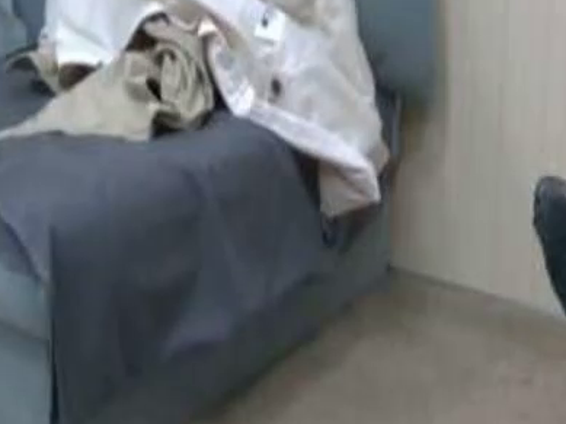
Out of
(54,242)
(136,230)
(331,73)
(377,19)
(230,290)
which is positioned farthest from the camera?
(377,19)

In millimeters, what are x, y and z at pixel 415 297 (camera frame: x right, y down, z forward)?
(217, 110, 1243)

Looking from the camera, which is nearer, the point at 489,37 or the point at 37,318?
the point at 37,318

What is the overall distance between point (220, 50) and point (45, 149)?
272 millimetres

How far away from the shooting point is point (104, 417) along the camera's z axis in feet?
2.639

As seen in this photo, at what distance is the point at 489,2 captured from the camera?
113.4 centimetres

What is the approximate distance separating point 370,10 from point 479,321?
40.3cm

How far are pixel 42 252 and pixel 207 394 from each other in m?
0.335

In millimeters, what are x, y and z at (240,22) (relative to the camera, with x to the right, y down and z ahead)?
(-62, -194, 979)

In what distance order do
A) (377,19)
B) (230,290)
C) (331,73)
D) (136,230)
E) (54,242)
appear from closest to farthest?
1. (54,242)
2. (136,230)
3. (230,290)
4. (331,73)
5. (377,19)

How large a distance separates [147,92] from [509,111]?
561mm

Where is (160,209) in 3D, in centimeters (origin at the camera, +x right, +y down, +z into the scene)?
(-14.1, -0.2, 79.7)

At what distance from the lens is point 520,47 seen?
1122mm

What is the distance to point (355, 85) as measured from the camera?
100.8cm

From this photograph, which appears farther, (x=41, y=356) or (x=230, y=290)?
(x=230, y=290)

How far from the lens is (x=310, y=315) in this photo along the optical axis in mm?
1117

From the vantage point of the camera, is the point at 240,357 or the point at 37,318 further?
the point at 240,357

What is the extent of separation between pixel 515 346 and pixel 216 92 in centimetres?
52.2

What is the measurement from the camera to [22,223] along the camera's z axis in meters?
0.700

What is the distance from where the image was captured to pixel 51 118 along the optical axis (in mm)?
962

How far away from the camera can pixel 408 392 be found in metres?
0.997

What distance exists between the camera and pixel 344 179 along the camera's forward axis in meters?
1.003

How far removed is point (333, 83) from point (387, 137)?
215 mm
